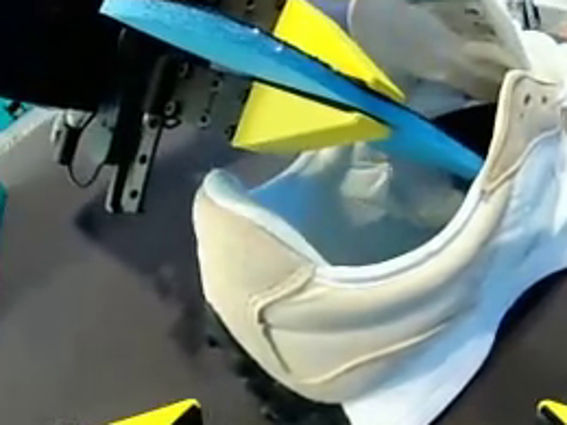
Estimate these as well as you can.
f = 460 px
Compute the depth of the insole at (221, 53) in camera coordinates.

Roughly 107 mm from the viewpoint.

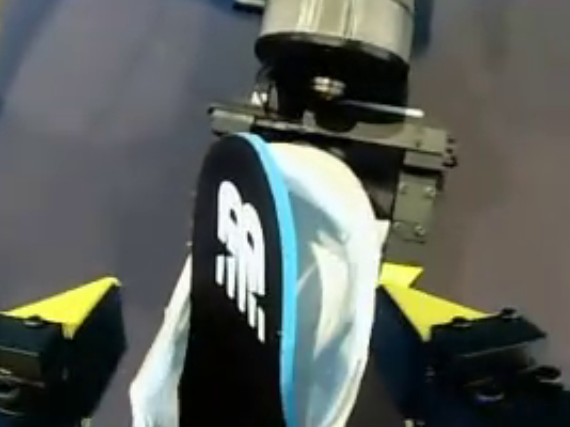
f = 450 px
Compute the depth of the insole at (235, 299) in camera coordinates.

Roughly 170 mm from the viewpoint.

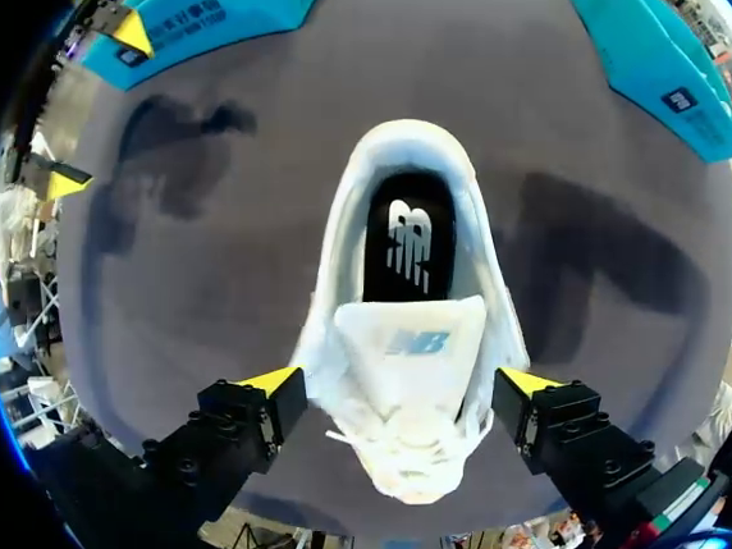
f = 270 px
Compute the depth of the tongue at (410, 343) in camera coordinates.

Roughly 121 mm from the viewpoint.

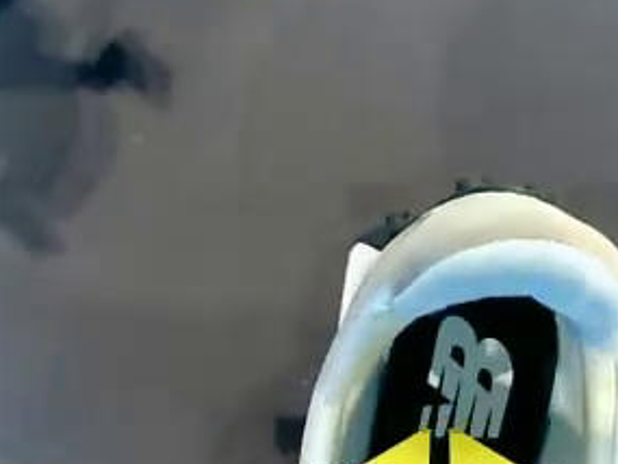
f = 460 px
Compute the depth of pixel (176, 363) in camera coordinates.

Roughly 201 mm from the viewpoint.

